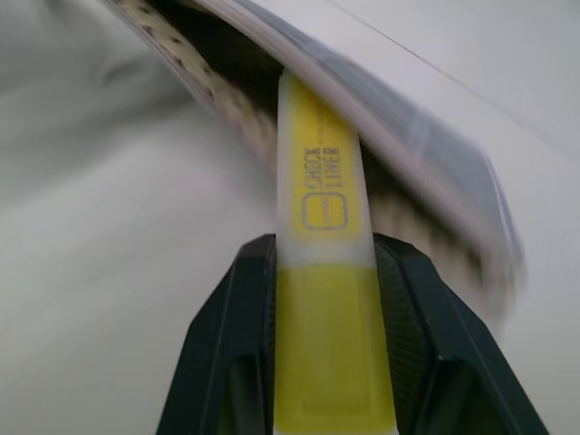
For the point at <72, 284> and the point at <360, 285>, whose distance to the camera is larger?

the point at <72, 284>

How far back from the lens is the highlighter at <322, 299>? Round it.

approx. 3 in

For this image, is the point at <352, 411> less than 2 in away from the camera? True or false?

false

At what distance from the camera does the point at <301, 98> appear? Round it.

approx. 4 in

